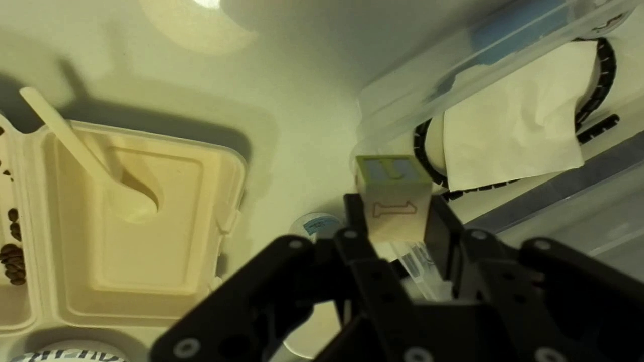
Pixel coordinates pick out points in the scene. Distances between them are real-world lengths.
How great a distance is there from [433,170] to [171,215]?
25.6cm

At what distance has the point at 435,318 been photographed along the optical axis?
0.090 metres

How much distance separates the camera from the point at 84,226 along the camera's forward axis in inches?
13.18

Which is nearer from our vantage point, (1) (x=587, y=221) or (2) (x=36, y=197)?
(2) (x=36, y=197)

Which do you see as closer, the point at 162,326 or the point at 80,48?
the point at 80,48

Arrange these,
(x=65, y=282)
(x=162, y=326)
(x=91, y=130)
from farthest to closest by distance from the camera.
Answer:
1. (x=162, y=326)
2. (x=65, y=282)
3. (x=91, y=130)

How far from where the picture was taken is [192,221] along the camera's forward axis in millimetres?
357

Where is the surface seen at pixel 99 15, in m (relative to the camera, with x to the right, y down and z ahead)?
(-0.151, -0.112, 0.248)

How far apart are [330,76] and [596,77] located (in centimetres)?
24.0

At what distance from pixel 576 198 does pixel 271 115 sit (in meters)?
0.352

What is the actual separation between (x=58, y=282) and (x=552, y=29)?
44.0 centimetres

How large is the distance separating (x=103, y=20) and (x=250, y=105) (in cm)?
11.3

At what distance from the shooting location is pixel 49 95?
273 mm

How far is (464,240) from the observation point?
12.4 centimetres

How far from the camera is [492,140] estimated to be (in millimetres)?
345

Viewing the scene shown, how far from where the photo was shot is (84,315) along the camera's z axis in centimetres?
37.2

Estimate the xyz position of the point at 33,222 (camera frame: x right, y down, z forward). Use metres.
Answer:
(-0.226, 0.031, 0.288)

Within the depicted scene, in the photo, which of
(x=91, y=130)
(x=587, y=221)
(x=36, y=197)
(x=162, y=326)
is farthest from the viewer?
(x=587, y=221)

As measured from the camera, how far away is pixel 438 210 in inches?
5.90

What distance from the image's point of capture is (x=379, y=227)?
0.536 feet

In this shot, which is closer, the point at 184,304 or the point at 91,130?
the point at 91,130

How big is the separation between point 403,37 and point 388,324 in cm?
26.0

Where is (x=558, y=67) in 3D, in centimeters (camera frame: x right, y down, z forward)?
(19.8, -9.7, 31.2)
